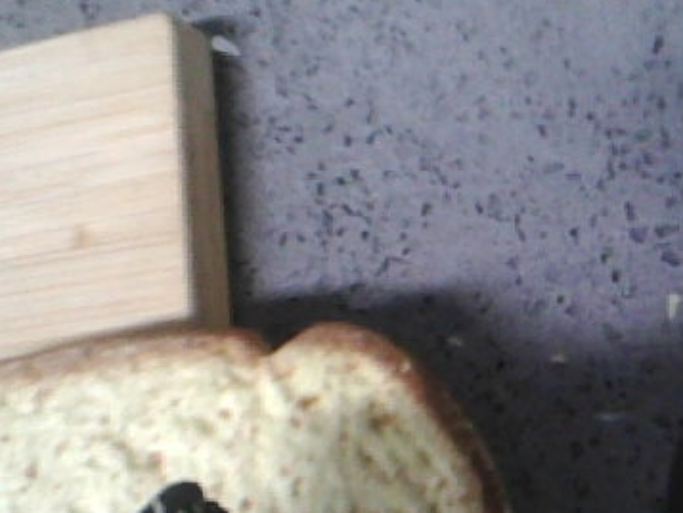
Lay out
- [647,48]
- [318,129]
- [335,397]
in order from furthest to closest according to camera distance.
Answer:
[318,129] → [647,48] → [335,397]

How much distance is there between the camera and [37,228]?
195 millimetres

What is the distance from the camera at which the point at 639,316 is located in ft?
0.548

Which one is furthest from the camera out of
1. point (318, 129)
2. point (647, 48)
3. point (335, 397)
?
point (318, 129)

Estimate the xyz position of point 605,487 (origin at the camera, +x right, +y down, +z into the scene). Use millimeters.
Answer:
(47, 41, 165)

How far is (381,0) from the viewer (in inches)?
7.69

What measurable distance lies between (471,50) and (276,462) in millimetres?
89

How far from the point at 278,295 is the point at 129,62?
5.4 centimetres

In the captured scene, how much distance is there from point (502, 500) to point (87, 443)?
0.071 metres

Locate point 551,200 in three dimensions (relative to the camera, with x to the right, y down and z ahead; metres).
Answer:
(0.040, -0.011, 0.176)

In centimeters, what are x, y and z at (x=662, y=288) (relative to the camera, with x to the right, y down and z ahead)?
(5.8, 0.6, 16.7)

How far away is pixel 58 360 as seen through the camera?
170mm

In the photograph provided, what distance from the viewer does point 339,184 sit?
0.192 m

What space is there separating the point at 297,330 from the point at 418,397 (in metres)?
0.048

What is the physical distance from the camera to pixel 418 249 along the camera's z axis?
18.4 cm

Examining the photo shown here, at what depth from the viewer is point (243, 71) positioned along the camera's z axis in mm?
203

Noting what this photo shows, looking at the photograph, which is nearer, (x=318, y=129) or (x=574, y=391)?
(x=574, y=391)

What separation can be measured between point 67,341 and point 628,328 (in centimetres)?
10.8

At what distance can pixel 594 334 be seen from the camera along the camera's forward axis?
0.556ft

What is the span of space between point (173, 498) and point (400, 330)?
0.082 m

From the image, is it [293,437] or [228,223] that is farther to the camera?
[228,223]

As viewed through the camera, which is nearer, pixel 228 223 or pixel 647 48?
pixel 647 48

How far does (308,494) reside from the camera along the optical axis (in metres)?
0.150
